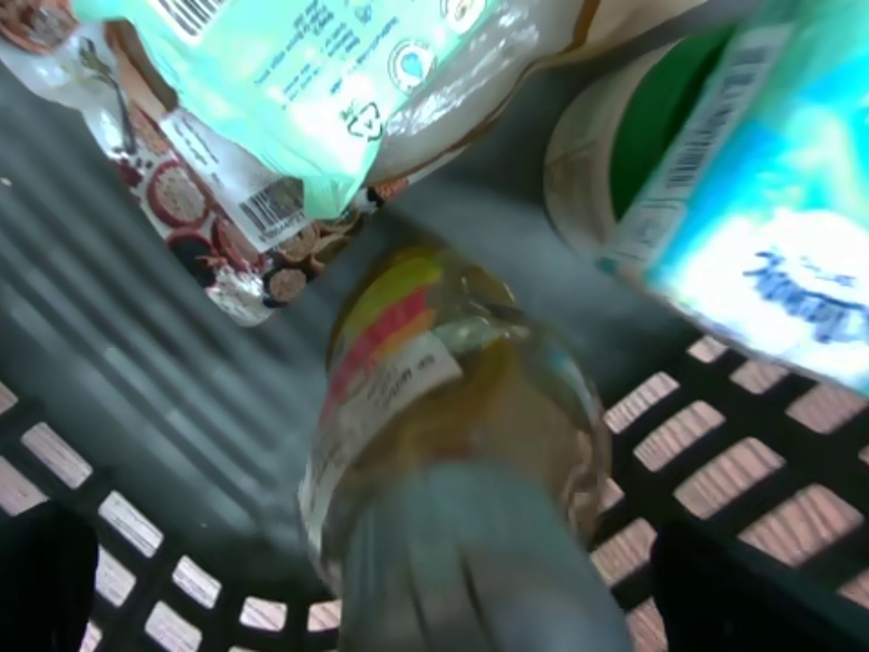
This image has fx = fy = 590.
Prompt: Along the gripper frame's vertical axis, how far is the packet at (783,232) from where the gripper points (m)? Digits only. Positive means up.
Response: 0.044

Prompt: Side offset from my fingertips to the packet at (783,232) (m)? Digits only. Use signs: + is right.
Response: 0.070

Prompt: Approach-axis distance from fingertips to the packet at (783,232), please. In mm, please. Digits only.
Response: 24

